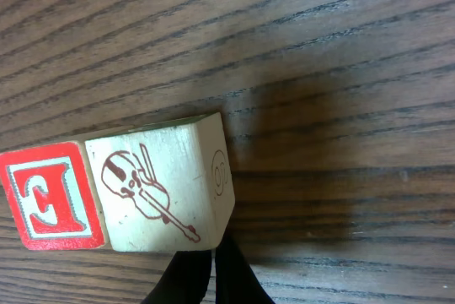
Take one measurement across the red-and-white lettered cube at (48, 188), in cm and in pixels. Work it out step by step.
Physical span ~ 2.9 cm
Endpoints: (37, 147), (66, 249)
Span in pixels = sqrt((66 - 37)**2 + (249 - 147)**2) = 106 px
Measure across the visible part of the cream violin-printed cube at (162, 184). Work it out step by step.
Physical span ~ 3.1 cm
Endpoints: (152, 125), (174, 250)
Span in pixels = sqrt((174 - 152)**2 + (250 - 125)**2) = 127 px
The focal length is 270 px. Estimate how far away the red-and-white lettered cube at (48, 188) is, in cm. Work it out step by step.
Distance = focal length * physical span / span in pixels = 270 * 2.9 / 106 = 7.4 cm
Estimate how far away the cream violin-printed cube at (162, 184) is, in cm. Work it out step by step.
Distance = focal length * physical span / span in pixels = 270 * 3.1 / 127 = 6.6 cm
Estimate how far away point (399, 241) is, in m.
0.081
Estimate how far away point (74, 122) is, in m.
0.102
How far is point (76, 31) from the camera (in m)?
0.094
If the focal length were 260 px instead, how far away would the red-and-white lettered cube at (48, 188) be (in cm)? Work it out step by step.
Distance = focal length * physical span / span in pixels = 260 * 2.9 / 106 = 7.1 cm
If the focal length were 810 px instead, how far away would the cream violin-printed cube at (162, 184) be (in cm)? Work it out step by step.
Distance = focal length * physical span / span in pixels = 810 * 3.1 / 127 = 19.8 cm
